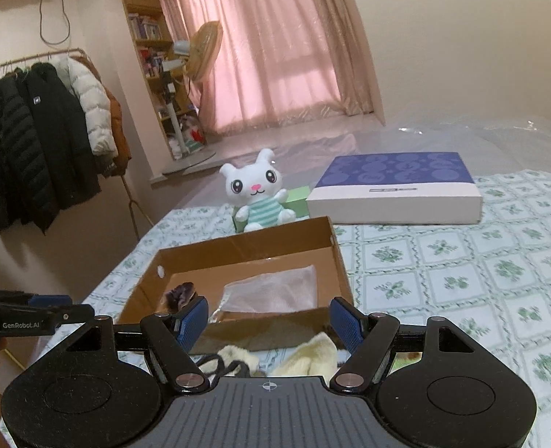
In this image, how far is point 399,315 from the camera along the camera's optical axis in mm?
317

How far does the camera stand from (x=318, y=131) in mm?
1568

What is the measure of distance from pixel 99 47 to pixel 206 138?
122.7 centimetres

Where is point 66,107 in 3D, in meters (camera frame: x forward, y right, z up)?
(0.777, -0.829, 0.482)

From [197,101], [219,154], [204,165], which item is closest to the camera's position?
[204,165]

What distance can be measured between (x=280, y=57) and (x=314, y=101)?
0.436 m

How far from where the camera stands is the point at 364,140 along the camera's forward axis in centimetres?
101.8

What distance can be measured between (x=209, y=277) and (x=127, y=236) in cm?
136.7

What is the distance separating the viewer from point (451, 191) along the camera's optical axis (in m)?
0.429

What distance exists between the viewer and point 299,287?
0.390m

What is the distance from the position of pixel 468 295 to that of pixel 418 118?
1115mm

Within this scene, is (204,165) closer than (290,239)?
No

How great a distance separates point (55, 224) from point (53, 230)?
0.114 feet

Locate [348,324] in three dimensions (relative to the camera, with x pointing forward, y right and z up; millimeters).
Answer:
(108, 31, -43)

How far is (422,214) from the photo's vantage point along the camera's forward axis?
18.05 inches

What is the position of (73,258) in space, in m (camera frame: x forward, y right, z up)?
(1.188, -1.103, -0.174)

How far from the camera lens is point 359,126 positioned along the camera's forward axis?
1.426 meters

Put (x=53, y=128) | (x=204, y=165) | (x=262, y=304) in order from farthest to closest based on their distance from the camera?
1. (x=204, y=165)
2. (x=53, y=128)
3. (x=262, y=304)

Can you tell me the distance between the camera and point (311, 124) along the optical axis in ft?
5.931

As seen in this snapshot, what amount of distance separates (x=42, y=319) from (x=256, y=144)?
160.3 centimetres

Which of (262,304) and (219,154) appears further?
(219,154)

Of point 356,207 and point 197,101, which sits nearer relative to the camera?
point 356,207

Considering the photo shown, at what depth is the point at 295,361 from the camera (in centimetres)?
26.0
